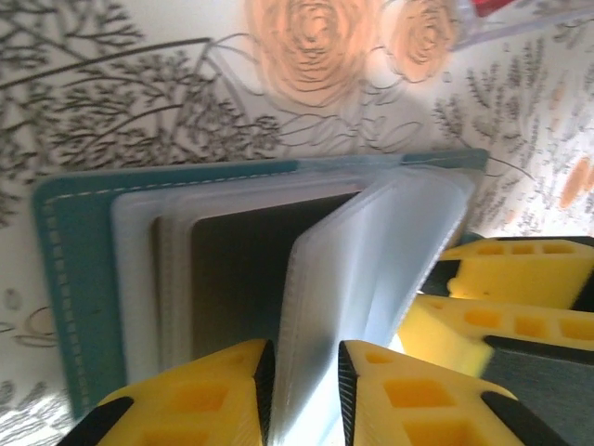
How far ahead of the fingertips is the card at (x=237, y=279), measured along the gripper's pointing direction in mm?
Close to 8 millimetres.
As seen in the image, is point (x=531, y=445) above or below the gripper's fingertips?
Point (x=531, y=445) appears below the gripper's fingertips in the image.
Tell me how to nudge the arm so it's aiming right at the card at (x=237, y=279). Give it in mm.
Jog 18 millimetres left and 19 millimetres up.
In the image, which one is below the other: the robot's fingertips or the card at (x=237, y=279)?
The robot's fingertips appear below the card at (x=237, y=279) in the image.
